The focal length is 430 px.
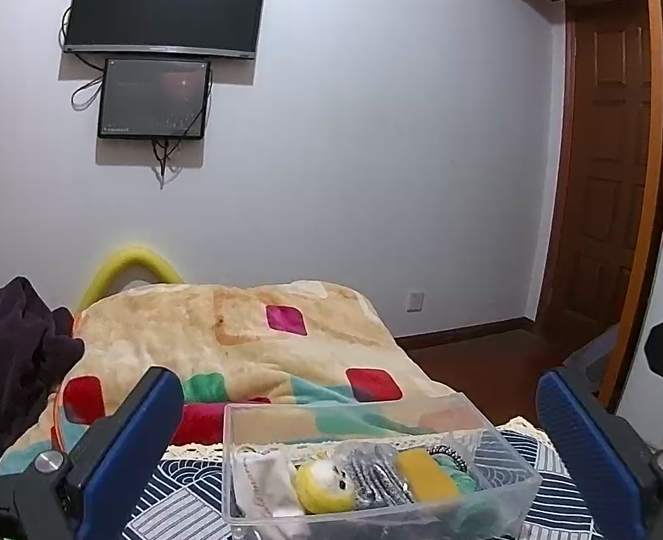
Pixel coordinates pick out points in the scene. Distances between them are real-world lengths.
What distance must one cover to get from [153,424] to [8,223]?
5.450 ft

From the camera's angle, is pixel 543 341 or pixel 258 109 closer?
pixel 258 109

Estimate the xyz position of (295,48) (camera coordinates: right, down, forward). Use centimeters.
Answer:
(-15.2, -86.3, 151.2)

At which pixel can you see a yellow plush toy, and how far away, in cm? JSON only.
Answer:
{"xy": [323, 486], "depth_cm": 28.6}

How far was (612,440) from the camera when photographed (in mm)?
73

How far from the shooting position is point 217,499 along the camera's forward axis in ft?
1.148

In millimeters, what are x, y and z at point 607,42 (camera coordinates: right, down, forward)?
(1451, -1204, 1683)

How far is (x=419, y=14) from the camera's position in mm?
1661

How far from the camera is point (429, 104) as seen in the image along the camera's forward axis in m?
1.806

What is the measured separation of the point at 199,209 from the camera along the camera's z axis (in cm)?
155.4

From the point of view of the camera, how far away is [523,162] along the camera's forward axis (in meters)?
2.124

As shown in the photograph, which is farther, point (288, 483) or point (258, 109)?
point (258, 109)

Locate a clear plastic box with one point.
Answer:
(382, 531)

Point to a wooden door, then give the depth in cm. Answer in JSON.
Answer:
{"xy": [604, 218], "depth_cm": 186.4}

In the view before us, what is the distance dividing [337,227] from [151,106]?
90.0 cm

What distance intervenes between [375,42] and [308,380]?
4.849 feet

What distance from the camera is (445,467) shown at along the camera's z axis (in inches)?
14.99

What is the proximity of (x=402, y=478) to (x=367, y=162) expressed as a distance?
157.5 centimetres

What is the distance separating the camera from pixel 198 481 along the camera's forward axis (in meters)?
0.370

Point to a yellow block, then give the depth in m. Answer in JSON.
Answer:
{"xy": [427, 475], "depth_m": 0.334}

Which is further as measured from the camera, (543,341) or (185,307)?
(543,341)
